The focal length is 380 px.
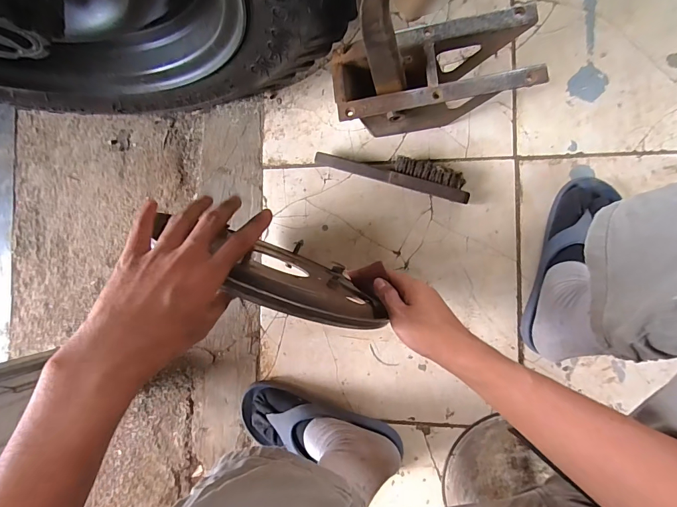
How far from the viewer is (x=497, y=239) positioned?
57.0 cm

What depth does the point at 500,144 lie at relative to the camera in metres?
0.57

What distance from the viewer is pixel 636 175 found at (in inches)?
21.48

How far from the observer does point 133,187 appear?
685 mm

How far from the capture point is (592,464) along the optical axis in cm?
27.6

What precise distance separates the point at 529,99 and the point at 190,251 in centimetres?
54.1

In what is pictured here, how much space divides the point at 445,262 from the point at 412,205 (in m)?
0.10

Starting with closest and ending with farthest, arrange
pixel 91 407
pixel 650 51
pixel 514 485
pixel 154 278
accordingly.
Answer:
pixel 91 407, pixel 154 278, pixel 514 485, pixel 650 51

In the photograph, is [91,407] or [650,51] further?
[650,51]

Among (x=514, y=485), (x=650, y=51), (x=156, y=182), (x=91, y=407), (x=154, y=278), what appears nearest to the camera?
(x=91, y=407)

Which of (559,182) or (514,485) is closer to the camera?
(514,485)

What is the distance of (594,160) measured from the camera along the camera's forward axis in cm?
55.1

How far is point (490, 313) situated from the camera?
1.861ft

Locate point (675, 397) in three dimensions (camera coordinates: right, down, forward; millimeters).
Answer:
(254, 109, 284)

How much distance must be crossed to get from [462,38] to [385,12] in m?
0.17

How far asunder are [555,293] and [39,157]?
911 millimetres

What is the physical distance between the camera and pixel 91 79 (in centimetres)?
54.5

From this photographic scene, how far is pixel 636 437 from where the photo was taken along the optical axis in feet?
0.87

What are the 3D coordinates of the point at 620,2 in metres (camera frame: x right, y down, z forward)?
(0.410, -0.366, 0.548)

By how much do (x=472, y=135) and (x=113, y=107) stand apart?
56.1 centimetres

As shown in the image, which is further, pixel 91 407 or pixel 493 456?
pixel 493 456

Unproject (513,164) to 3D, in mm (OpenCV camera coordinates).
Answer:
(265, -134, 570)

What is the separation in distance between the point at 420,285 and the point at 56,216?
0.70 metres
